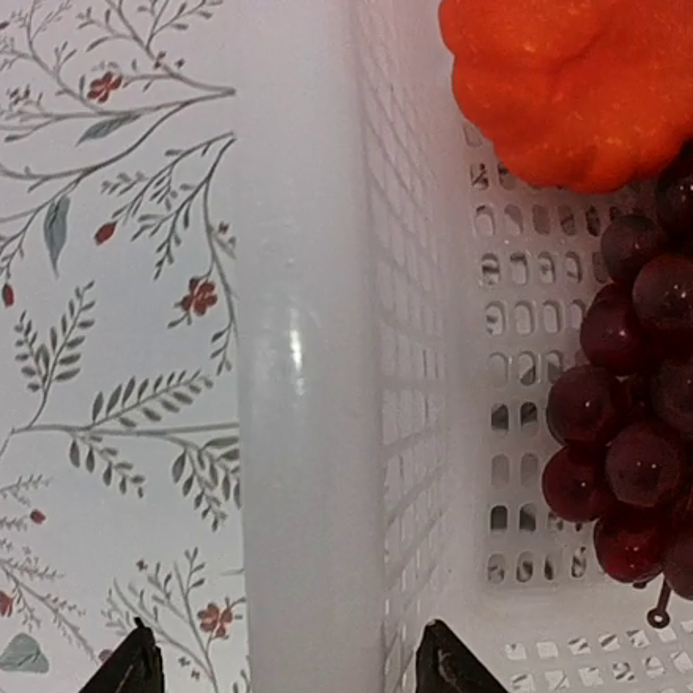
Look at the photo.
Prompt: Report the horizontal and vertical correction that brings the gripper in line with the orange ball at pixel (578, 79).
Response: right: 2.7 inches, then up: 4.2 inches

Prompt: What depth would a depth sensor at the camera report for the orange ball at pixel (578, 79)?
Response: ~3.8 inches

